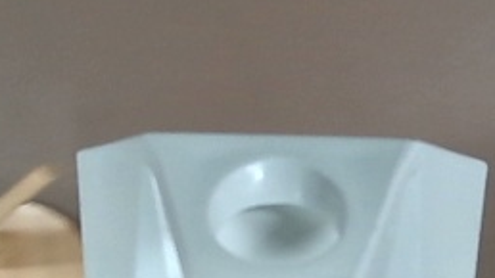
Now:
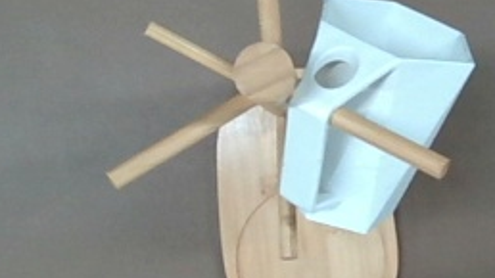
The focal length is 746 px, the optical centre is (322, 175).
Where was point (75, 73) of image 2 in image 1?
out of view
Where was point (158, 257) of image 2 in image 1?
out of view
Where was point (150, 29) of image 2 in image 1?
out of view
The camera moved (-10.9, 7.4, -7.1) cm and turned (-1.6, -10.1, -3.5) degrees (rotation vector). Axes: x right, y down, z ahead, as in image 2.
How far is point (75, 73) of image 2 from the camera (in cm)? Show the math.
Same point in image 1: out of view, so can't triangulate
Depth: about 59.3 cm
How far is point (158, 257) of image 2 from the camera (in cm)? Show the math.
Same point in image 1: out of view, so can't triangulate
Depth: about 59.9 cm
